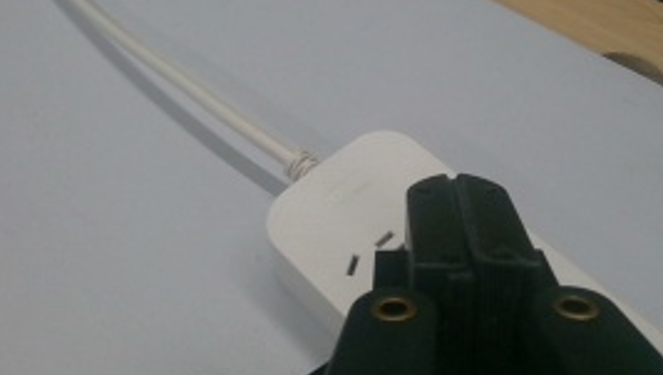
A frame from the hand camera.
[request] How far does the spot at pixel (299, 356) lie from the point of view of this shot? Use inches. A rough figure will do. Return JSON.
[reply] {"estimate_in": 8}
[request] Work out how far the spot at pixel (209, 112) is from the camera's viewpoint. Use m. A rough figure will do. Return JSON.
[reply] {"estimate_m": 0.26}
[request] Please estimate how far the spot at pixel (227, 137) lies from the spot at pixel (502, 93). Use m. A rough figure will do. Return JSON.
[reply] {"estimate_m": 0.13}
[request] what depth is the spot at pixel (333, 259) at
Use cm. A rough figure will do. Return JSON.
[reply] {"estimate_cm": 18}
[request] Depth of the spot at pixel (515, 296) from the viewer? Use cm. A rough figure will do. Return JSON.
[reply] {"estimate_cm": 7}
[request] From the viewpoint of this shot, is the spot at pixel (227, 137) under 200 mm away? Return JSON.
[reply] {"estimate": false}
